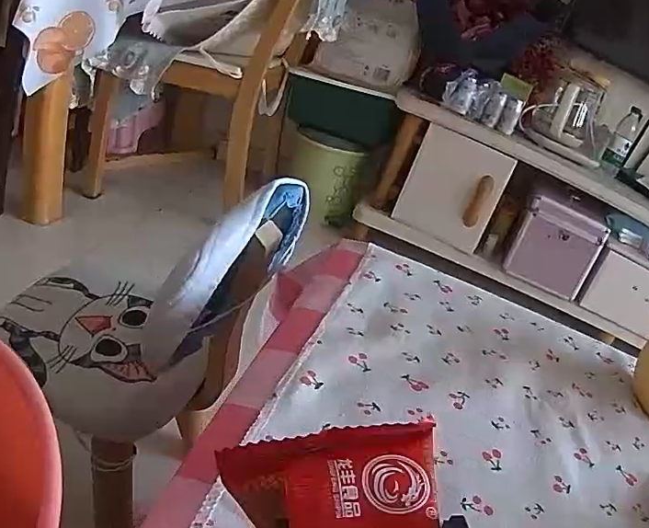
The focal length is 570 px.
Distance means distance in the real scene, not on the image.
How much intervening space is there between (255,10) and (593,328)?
1228 millimetres

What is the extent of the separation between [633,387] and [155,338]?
37.8 centimetres

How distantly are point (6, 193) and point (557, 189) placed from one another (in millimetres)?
1448

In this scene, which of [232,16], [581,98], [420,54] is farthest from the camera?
[420,54]

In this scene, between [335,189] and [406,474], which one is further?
[335,189]

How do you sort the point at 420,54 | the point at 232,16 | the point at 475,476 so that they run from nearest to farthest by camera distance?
the point at 475,476, the point at 232,16, the point at 420,54

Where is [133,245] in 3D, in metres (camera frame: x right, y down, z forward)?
(-0.454, -0.059, 1.302)

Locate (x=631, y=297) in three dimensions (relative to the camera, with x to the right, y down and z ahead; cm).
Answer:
(81.9, 5.8, 136.1)

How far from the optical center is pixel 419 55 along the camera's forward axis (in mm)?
1479

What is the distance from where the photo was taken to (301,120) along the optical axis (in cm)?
158.0

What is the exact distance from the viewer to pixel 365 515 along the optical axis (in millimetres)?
110

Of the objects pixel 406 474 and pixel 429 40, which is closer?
pixel 406 474

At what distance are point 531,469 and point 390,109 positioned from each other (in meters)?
1.297

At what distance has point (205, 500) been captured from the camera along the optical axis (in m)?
0.218

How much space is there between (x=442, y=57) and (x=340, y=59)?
0.923ft

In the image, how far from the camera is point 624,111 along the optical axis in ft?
4.855

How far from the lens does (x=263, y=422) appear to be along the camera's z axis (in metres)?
0.269

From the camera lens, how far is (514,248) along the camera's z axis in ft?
4.615

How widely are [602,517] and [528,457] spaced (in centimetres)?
5.8

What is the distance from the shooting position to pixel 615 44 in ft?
4.542

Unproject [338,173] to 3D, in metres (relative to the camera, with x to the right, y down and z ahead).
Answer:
(0.037, -0.254, 1.564)

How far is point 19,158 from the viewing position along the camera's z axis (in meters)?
1.287

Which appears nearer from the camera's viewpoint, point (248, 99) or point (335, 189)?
point (248, 99)
